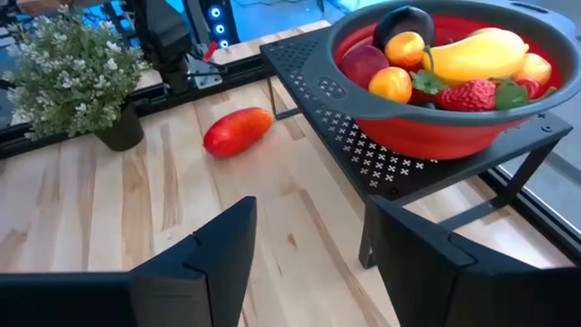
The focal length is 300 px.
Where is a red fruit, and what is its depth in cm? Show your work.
Location: (237, 130)
Edges: (206, 150), (269, 112)
Span in the image = √((269 − 206)² + (150 − 112)²) = 74 px
Actual span ≈ 12.0 cm
Distance from the camera = focal length × actual span ÷ span in the image = 300 × 12.0 ÷ 74 = 48.6 cm
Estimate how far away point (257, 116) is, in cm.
48.1
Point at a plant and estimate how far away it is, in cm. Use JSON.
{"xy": [70, 67], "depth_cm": 37.6}
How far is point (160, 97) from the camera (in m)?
0.590
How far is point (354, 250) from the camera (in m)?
0.360
